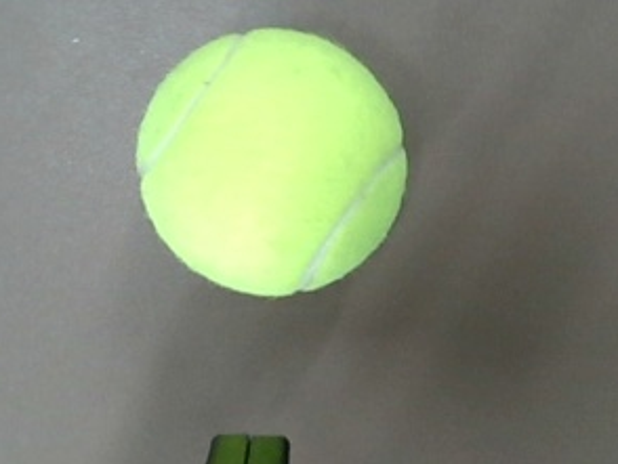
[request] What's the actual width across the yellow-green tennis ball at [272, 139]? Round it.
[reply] Approximately 6 centimetres.
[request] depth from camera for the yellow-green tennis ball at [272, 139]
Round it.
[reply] Maybe 18 centimetres.
